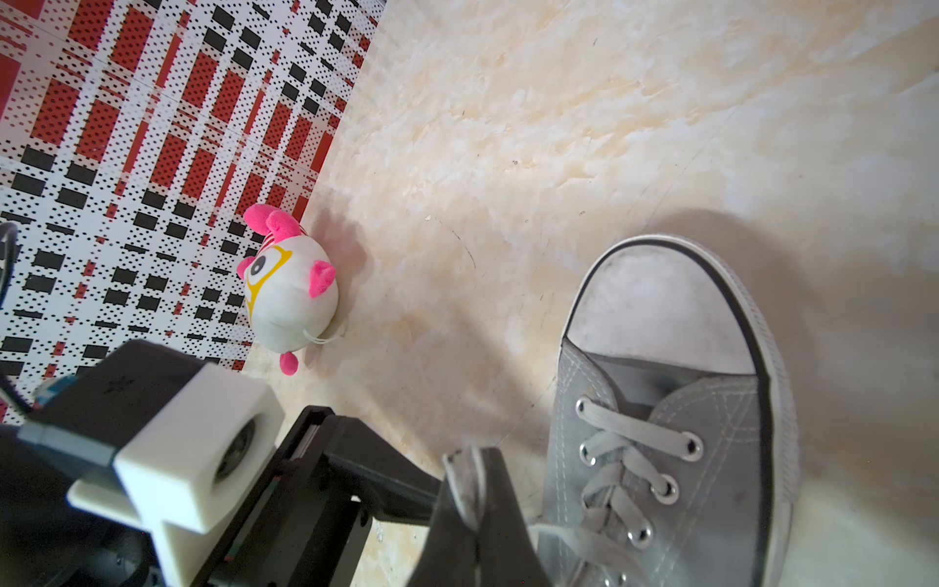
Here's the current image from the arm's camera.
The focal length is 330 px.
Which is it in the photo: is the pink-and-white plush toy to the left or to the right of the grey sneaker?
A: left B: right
A

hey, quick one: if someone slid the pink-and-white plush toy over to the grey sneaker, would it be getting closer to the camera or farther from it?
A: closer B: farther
A

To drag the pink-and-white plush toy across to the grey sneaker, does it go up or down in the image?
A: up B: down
B

